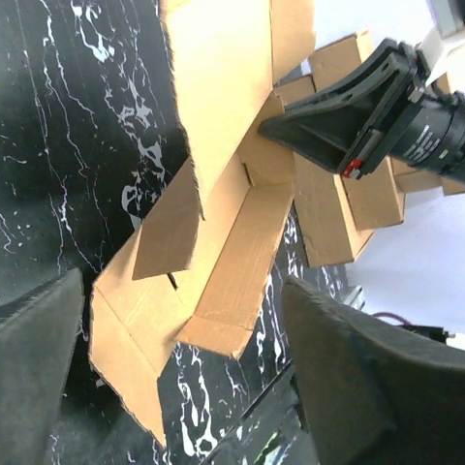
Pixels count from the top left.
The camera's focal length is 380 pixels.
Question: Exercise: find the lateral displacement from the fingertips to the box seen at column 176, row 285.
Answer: 4 mm to the left

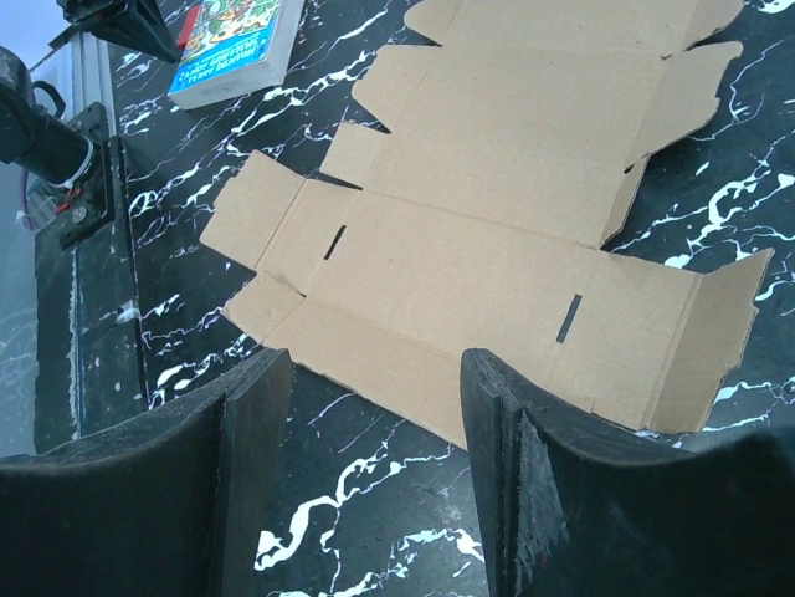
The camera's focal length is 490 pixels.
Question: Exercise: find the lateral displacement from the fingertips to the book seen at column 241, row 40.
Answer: 136 mm to the left

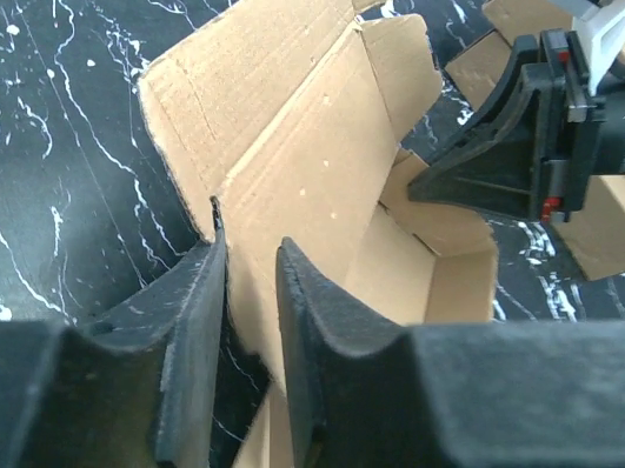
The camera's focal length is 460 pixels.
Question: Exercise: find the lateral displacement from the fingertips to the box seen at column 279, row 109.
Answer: 12 mm to the right

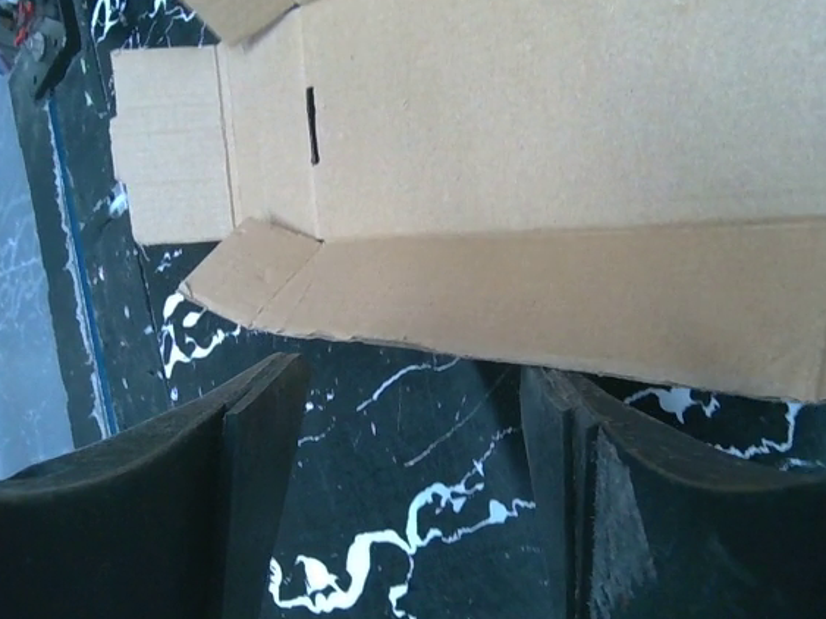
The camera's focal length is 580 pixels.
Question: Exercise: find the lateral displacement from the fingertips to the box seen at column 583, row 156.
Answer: 47 mm to the right

